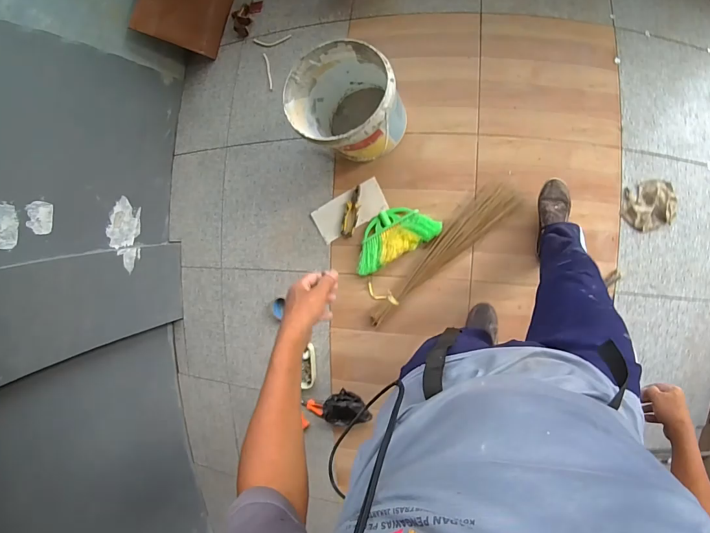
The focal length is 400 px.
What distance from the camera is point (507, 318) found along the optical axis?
1200mm

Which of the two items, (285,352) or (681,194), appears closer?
(285,352)

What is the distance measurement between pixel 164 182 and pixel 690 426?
1.91m

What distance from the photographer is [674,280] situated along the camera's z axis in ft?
3.31

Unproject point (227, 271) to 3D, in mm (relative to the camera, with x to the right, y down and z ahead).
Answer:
(-526, 11, 1579)

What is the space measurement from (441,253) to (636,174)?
71.4 cm

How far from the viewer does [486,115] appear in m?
1.21

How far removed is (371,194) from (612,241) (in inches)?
32.36

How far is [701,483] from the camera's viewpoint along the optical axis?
32.6 centimetres

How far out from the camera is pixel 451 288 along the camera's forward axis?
1.28m

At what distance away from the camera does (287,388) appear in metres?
0.49

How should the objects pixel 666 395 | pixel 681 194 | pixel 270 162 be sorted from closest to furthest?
1. pixel 666 395
2. pixel 681 194
3. pixel 270 162

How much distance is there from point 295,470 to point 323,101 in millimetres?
1144

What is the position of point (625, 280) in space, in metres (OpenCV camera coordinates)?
(0.871, 0.030, 1.077)

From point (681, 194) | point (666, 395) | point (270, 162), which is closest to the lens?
point (666, 395)

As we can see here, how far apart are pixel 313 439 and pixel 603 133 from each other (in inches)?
61.86

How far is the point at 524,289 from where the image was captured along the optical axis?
1.18m

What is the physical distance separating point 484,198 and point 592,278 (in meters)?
0.61

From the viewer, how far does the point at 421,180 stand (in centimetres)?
128.3

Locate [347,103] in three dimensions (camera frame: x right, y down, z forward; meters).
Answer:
(-0.047, -0.572, 1.324)

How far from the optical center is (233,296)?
5.110 feet

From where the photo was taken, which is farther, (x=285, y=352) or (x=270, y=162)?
(x=270, y=162)

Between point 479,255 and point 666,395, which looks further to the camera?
point 479,255
